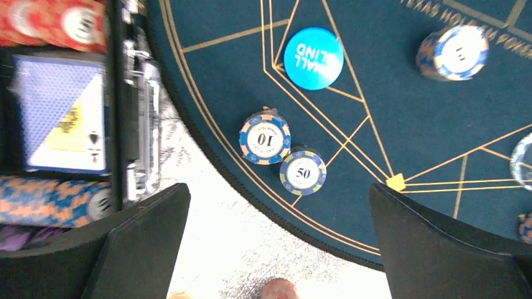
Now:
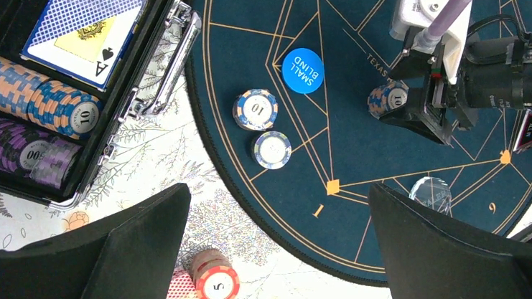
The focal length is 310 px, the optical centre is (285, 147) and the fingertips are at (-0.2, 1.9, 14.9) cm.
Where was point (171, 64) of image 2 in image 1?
[146, 130]
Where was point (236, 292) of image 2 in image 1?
out of view
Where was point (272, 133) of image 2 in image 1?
[295, 154]
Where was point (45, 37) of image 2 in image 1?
[38, 144]
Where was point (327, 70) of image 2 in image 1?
[346, 43]
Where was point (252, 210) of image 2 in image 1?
[305, 235]
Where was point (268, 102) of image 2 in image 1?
[274, 126]
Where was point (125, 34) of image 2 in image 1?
[98, 110]
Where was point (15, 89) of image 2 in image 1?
[33, 209]
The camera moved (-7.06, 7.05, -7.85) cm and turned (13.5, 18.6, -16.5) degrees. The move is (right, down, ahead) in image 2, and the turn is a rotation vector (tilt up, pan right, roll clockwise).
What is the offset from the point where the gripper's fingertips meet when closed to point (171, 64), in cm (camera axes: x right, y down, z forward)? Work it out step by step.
Same point in image 1: (146, 130)
Lens distortion: small
With the camera's turn undone = (146, 130) rotated by (-13.5, -18.6, 16.5) degrees = (3, 143)
Shift in x = 3 - 171 = -168 px
Pixels from centre = 3 - 285 = -282 px
Depth = (focal length * move right - pixels from centre * move ahead) / shift = (310 * (-7.06) - (-282) * (-7.85)) / (-168) = (-2188.6 - 2213.7) / (-168) = -4402.3 / (-168) = 26.2 cm
Right of the camera = (x - centre x) * depth / focal length = (171 - 285) * 26.2 / 310 = -9.6 cm
Down from the camera = (y - centre y) * depth / focal length = (64 - 147) * 26.2 / 310 = -7.0 cm
From the fingertips = (right, down, depth) - fingertips = (-9.6, -7.0, 26.2) - (-0.2, 1.9, 14.9) = (-9.4, -8.9, 11.3) cm
Would closing now pinch that exact spot? no
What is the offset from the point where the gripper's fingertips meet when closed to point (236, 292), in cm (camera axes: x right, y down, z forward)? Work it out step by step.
Same point in image 1: out of view, so can't triangulate
Estimated depth ~ 29.2 cm
Right of the camera = (x - centre x) * depth / focal length = (236 - 285) * 29.2 / 310 = -4.6 cm
Down from the camera = (y - centre y) * depth / focal length = (292 - 147) * 29.2 / 310 = 13.7 cm
From the fingertips = (right, down, depth) - fingertips = (-4.6, 13.7, 29.2) - (-0.2, 1.9, 14.9) = (-4.4, 11.8, 14.3) cm
Would closing now pinch that exact spot? no
